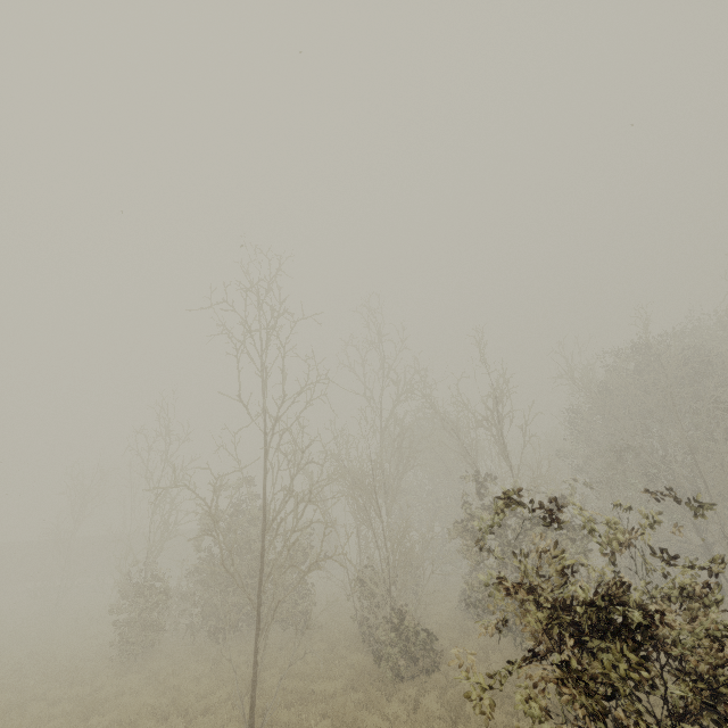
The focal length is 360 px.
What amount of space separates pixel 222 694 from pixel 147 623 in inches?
246

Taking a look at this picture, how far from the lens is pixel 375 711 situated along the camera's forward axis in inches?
370

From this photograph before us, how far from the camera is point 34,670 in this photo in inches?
563

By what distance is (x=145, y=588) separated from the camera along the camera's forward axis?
1477cm

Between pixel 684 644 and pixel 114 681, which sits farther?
pixel 114 681

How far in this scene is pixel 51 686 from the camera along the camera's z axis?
13141mm

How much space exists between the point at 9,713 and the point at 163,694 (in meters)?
4.61

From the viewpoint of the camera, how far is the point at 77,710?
439 inches

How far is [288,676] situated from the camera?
12.5 m

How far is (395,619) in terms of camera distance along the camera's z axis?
39.1 ft

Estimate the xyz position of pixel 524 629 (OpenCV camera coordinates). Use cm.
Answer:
(173, 286, 392)

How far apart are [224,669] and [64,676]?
6281 millimetres

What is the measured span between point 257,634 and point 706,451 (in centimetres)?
1970

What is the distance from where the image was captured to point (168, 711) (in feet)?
35.2

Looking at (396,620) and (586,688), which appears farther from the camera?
(396,620)

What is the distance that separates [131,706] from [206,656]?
15.6ft

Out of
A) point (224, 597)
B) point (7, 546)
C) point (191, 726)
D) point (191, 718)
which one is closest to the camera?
point (191, 726)

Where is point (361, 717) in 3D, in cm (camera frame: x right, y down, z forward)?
(-7, 922, 950)

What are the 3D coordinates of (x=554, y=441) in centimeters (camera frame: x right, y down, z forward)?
(1469, 601, 2806)

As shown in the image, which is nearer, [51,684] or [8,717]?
[8,717]

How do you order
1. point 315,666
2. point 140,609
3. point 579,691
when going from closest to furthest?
point 579,691, point 315,666, point 140,609
